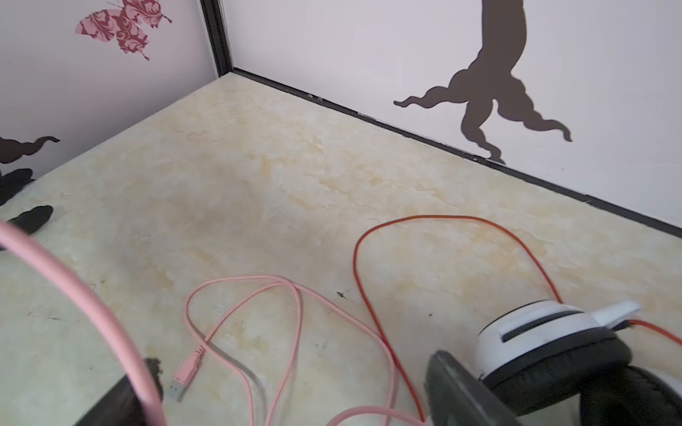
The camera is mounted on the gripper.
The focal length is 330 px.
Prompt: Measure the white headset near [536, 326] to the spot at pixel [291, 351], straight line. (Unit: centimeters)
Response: 21.0 centimeters.

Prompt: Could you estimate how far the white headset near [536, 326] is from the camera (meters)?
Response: 0.271 meters.

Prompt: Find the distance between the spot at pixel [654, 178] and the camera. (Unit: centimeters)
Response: 46.9 centimeters.

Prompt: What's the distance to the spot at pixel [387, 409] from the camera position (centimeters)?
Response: 31.4 centimeters.

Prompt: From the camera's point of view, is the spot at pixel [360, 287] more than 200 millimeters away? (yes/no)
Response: Yes.

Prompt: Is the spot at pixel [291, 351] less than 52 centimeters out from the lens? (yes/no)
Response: Yes.

